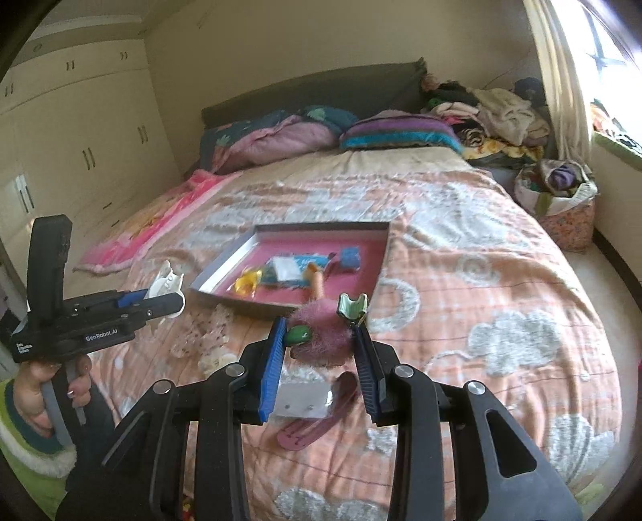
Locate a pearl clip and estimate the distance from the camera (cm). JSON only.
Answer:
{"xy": [209, 341], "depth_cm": 27.4}

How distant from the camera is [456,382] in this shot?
0.675 feet

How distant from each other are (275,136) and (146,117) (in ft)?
6.890

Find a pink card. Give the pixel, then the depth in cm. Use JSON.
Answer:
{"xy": [309, 429], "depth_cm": 20.3}

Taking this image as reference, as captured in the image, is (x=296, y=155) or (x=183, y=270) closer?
(x=183, y=270)

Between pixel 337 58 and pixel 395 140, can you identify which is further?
pixel 337 58

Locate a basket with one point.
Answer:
(557, 200)

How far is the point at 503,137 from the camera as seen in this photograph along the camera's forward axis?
1.098m

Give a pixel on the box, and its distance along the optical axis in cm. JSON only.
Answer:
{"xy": [372, 244], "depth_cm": 43.7}

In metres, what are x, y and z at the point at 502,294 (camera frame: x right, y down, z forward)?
(0.260, 0.045, 0.277)

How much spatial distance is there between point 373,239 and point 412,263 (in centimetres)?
10.3

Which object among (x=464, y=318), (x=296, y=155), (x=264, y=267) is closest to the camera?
(x=464, y=318)

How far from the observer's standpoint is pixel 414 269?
13.97 inches

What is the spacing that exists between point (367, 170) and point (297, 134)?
66.2 cm

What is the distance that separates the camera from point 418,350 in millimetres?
249

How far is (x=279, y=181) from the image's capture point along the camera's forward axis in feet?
3.080

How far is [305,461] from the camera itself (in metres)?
0.179

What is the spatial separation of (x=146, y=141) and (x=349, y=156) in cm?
248.5

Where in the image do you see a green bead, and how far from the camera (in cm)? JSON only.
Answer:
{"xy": [298, 335], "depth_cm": 11.1}

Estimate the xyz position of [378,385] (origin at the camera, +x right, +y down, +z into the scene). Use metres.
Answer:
(0.019, 0.038, 0.069)

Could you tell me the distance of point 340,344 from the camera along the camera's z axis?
112 mm

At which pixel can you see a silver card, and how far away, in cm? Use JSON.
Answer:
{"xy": [304, 398], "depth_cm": 23.1}

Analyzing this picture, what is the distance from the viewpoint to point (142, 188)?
2.109 m
